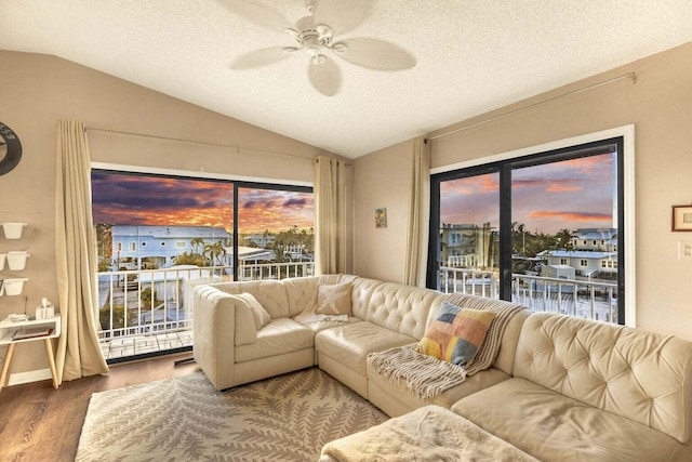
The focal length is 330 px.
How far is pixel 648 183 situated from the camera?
7.17 ft

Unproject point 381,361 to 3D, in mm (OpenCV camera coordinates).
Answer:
(260, 969, 2475)

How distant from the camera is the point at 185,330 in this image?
4.73 metres

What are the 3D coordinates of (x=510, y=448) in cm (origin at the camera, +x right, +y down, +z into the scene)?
(69, 91, 140)

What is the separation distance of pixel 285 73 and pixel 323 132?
4.21ft

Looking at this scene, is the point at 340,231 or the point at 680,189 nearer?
the point at 680,189

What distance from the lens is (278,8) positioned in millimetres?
2086

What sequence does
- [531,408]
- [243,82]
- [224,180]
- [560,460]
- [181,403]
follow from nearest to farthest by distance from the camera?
[560,460], [531,408], [181,403], [243,82], [224,180]

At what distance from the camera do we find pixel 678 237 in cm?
206

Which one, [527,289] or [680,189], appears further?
[527,289]

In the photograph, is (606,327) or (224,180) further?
(224,180)

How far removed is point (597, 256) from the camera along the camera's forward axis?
2.58 meters

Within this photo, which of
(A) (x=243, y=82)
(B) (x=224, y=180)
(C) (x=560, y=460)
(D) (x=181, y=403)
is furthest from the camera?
(B) (x=224, y=180)

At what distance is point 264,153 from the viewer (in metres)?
4.26

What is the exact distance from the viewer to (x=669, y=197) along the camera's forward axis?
82.4 inches

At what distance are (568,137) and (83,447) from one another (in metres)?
4.00

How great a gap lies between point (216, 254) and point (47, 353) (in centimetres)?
207

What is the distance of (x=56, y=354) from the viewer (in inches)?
121

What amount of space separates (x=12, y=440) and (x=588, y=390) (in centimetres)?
361

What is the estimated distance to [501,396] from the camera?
6.22ft

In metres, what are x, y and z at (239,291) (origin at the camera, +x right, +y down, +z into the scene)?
(-1.15, 0.65, 3.60)

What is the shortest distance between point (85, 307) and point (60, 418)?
1.02m

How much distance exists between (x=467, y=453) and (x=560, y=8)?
2.31m
